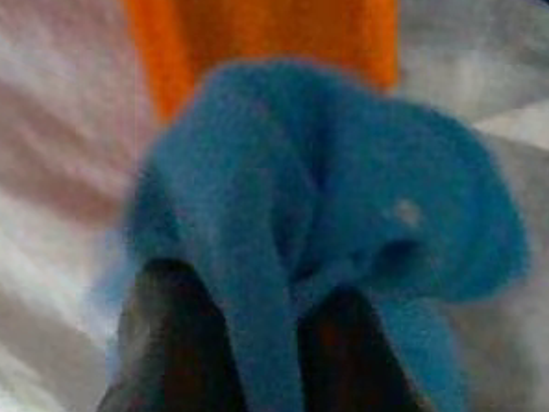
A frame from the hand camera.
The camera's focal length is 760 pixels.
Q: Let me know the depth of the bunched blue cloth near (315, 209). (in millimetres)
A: 84 millimetres
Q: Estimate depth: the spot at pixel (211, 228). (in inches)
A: 2.9 inches
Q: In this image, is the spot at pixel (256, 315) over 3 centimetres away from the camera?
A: Yes
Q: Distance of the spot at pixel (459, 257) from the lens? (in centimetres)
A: 9.5 centimetres
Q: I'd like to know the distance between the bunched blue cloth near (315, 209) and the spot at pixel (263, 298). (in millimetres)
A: 18 millimetres
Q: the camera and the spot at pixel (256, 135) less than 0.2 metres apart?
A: Yes
